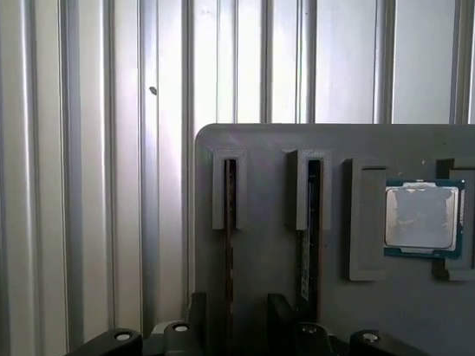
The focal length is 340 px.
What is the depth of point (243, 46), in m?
0.171
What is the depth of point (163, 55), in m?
0.171
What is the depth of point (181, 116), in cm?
17.3
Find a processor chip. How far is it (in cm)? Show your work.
Location: (423, 209)
Edges: (422, 256), (425, 181)
Apparent span = sqrt((425 - 422)**2 + (256 - 181)**2) = 75 px
Actual span ~ 3.6 cm
Depth = focal length * actual span / apparent span = 340 * 3.6 / 75 = 16.3 cm
